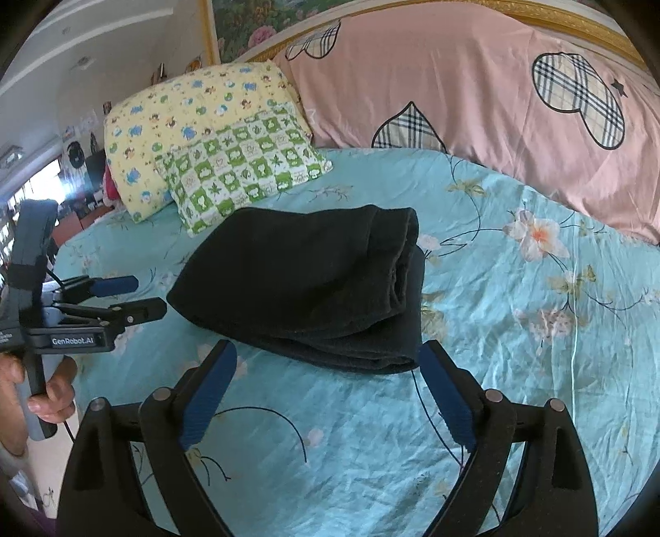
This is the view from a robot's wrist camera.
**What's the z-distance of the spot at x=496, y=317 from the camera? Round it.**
0.20 meters or so.

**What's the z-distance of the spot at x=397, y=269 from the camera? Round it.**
0.19 meters or so.

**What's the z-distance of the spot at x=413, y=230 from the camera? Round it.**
0.20 meters or so.

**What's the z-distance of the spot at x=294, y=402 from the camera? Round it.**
0.18 meters or so.

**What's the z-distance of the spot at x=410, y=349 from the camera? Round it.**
0.16 meters or so.

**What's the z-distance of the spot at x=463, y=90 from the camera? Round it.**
0.31 meters or so.

